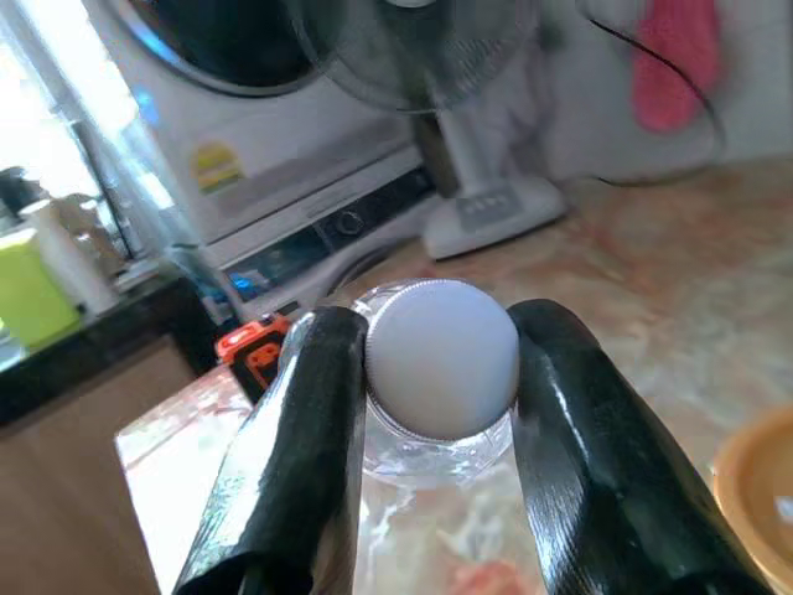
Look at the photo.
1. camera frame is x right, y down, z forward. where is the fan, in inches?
[3.1, -14.1, 28.5]
